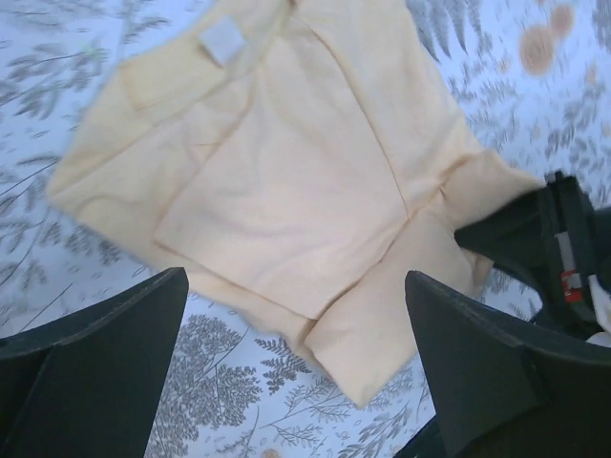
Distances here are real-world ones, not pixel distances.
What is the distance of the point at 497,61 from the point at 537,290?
8.83 inches

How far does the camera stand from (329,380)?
0.340m

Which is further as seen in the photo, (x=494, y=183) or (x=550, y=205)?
(x=494, y=183)

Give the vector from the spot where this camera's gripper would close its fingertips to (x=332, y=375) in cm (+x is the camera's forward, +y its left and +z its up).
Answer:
(12.4, -2.7, -8.7)

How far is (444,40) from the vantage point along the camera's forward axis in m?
0.325

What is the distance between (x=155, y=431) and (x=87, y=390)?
10.14 inches

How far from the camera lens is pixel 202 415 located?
1.005 ft

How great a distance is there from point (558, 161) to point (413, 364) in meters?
0.259

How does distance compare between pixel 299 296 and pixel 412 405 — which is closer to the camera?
pixel 299 296

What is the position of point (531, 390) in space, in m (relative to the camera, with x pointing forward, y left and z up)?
(0.070, -0.044, -0.030)

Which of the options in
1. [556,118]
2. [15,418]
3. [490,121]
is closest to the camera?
[15,418]

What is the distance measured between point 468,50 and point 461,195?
0.133 metres

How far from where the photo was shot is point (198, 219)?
0.282 meters

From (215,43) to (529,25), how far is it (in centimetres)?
29.7

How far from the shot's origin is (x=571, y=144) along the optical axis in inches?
15.29

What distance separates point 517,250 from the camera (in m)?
0.276

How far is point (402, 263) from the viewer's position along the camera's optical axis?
0.316 meters

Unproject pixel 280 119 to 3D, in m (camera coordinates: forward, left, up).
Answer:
(0.291, 0.014, 0.088)

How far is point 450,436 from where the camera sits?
0.106m

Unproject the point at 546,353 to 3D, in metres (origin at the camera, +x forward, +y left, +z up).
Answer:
(0.068, -0.046, -0.022)

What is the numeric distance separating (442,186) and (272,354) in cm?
21.2

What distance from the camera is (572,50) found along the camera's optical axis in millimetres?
371

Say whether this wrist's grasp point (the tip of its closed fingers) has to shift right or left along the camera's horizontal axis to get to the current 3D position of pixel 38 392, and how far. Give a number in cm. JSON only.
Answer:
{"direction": "left", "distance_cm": 4.5}

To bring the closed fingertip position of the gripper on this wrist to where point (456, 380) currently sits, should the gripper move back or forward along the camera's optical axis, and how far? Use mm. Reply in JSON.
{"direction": "back", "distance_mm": 48}

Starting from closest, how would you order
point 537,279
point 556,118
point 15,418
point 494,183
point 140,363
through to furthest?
1. point 15,418
2. point 140,363
3. point 537,279
4. point 494,183
5. point 556,118

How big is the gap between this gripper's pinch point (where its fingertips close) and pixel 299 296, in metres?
0.164

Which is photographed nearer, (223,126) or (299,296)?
(223,126)
